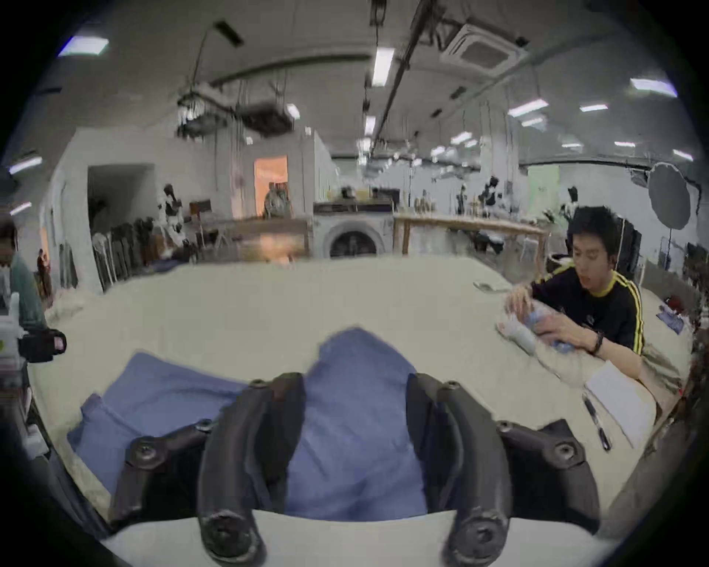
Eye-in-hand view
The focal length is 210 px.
Question: For the surface at (373, 168) and the surface at (250, 186), whose distance to the camera is larger?
Answer: the surface at (373, 168)

Question: Give an estimate of the distance between the surface at (475, 222) and the surface at (308, 174). Give it in m.
Answer: 5.48 meters

Question: Is the camera closer to the surface at (475, 222) than to the surface at (273, 169)?
Answer: yes

Question: What distance is the surface at (459, 213) from the camera at in m?
Answer: 5.84 meters

Question: I'd like the distance from the camera to the surface at (417, 130). Give it in m.
Answer: 6.40 meters

Question: depth of the surface at (308, 174)
Give it in m.
Answer: 5.59 meters

